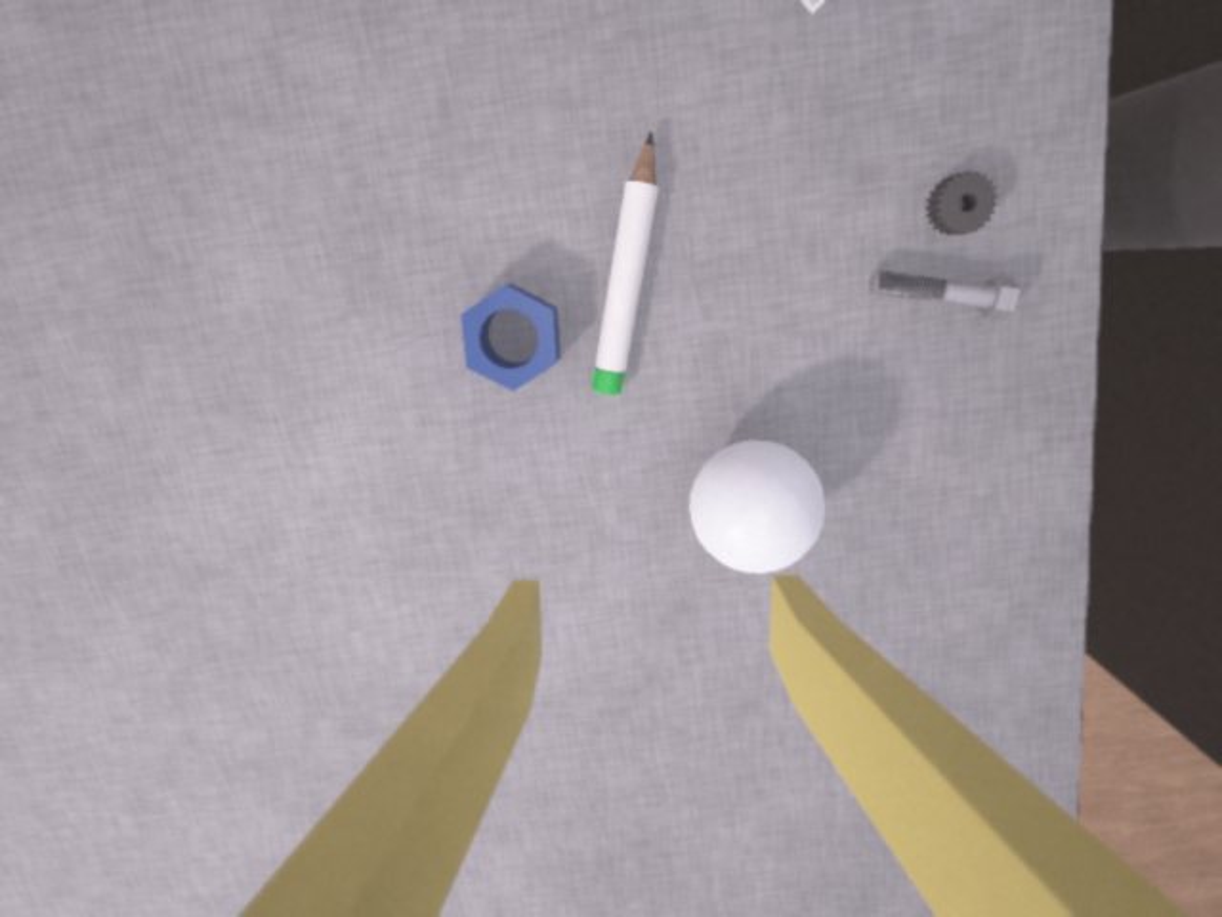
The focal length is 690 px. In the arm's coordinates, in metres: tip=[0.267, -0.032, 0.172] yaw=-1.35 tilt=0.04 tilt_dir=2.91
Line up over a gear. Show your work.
Gear: pixel (972, 203)
Going straight down, the gripper lands at: (638, 406)
Error right in the image ≈ 0.137 m
Error up in the image ≈ 0.084 m
Image right, in the arm's axes = (cos(yaw), sin(yaw)) = (cos(-1.35), sin(-1.35)) = (0.219, -0.976)
Image up, in the arm's axes = (-sin(yaw), cos(yaw)) = (0.976, 0.219)
Move = error right × image right + error up × image up = 0.137 × (0.219, -0.976) + 0.084 × (0.976, 0.219) = (0.112, -0.115) m
Goal = tip + move = (0.267, -0.032) + (0.112, -0.115) = (0.379, -0.147) m
Distance to move = √(0.112² + (-0.115)²) = 0.161 m
Lined up already (within 0.02 m)? 0.161 ≥ 0.02, so no
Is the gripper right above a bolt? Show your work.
Bolt: pixel (949, 291)
Going straight down, the gripper lands at: (638, 406)
Error right in the image ≈ 0.129 m
Error up in the image ≈ 0.050 m
Image right, in the arm's axes = (cos(yaw), sin(yaw)) = (cos(-1.35), sin(-1.35)) = (0.219, -0.976)
Image up, in the arm's axes = (-sin(yaw), cos(yaw)) = (0.976, 0.219)
Move = error right × image right + error up × image up = 0.129 × (0.219, -0.976) + 0.050 × (0.976, 0.219) = (0.077, -0.115) m
Goal = tip + move = (0.267, -0.032) + (0.077, -0.115) = (0.344, -0.147) m
Distance to move = √(0.077² + (-0.115)²) = 0.138 m
Lined up (within 0.02 m)? 0.138 ≥ 0.02, so no
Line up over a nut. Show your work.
Nut: pixel (484, 348)
Going straight down, the gripper lands at: (638, 406)
Error right in the image ≈ -0.066 m
Error up in the image ≈ 0.029 m
Image right, in the arm's axes = (cos(yaw), sin(yaw)) = (cos(-1.35), sin(-1.35)) = (0.219, -0.976)
Image up, in the arm's axes = (-sin(yaw), cos(yaw)) = (0.976, 0.219)
Move = error right × image right + error up × image up = -0.066 × (0.219, -0.976) + 0.029 × (0.976, 0.219) = (0.014, 0.071) m
Goal = tip + move = (0.267, -0.032) + (0.014, 0.071) = (0.281, 0.039) m
Distance to move = √(0.014² + 0.071²) = 0.072 m
Lined up already (within 0.02 m)? 0.072 ≥ 0.02, so no
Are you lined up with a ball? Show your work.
Ball: pixel (757, 507)
Going straight down, the gripper lands at: (638, 406)
Error right in the image ≈ 0.046 m
Error up in the image ≈ -0.030 m
Image right, in the arm's axes = (cos(yaw), sin(yaw)) = (cos(-1.35), sin(-1.35)) = (0.219, -0.976)
Image up, in the arm's axes = (-sin(yaw), cos(yaw)) = (0.976, 0.219)
Move = error right × image right + error up × image up = 0.046 × (0.219, -0.976) + (-0.030) × (0.976, 0.219) = (-0.019, -0.051) m
Goal = tip + move = (0.267, -0.032) + (-0.019, -0.051) = (0.248, -0.083) m
Distance to move = √((-0.019)² + (-0.051)²) = 0.054 m
Lined up (within 0.02 m)? 0.054 ≥ 0.02, so no
